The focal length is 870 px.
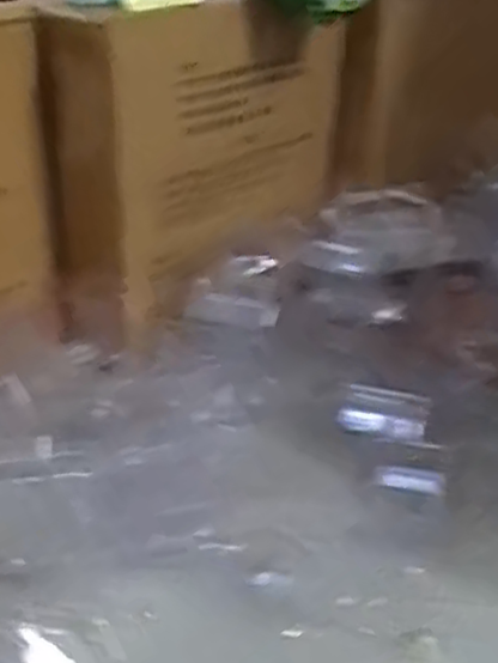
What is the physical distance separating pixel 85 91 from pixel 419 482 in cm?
35.7

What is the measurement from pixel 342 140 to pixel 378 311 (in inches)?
6.99

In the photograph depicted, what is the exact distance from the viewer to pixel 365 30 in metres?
0.779

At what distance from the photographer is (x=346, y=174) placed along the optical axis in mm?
835

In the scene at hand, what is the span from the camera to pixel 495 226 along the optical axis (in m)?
0.820

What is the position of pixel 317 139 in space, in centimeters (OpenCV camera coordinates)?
(6.0, -16.9, 78.7)

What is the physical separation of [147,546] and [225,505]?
5.9 cm

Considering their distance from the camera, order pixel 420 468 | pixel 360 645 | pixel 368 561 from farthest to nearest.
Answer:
pixel 420 468 > pixel 368 561 > pixel 360 645

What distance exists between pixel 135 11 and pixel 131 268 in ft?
0.616

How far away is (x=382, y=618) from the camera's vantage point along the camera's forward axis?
48.0cm

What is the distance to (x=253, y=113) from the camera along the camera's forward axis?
2.350 feet

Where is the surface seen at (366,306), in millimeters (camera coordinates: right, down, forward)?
(97, -20, 736)

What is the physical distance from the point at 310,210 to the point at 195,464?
28.8 cm

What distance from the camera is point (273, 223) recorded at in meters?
0.735

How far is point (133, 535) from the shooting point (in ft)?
1.680

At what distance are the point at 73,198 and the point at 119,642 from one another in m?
0.341

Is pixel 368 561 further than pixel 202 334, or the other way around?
pixel 202 334

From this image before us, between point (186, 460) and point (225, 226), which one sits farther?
point (225, 226)

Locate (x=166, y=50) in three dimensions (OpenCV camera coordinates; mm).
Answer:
(-60, -201, 636)

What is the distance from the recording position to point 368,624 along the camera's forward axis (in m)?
0.475

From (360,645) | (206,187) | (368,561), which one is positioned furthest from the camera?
(206,187)

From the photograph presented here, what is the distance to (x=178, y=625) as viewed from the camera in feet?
1.541

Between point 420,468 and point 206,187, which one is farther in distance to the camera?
point 206,187
